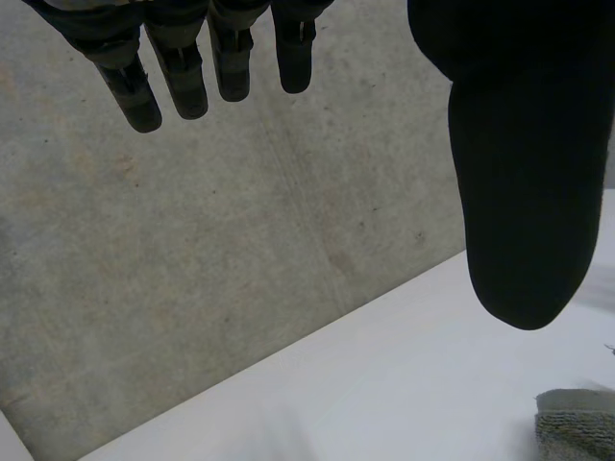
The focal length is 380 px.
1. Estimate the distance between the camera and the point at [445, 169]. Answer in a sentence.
The point at [445, 169] sits about 792 mm away.
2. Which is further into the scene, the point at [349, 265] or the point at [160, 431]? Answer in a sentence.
The point at [349, 265] is the more distant one.
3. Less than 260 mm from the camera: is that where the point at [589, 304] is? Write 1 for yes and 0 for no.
0
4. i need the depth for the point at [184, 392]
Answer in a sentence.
The point at [184, 392] sits about 666 mm away.
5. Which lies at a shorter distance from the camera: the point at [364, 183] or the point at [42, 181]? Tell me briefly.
The point at [42, 181].
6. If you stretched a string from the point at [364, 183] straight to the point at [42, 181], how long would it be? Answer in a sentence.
My estimate is 541 mm.
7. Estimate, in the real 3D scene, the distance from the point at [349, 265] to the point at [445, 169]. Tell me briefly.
Just about 291 mm.
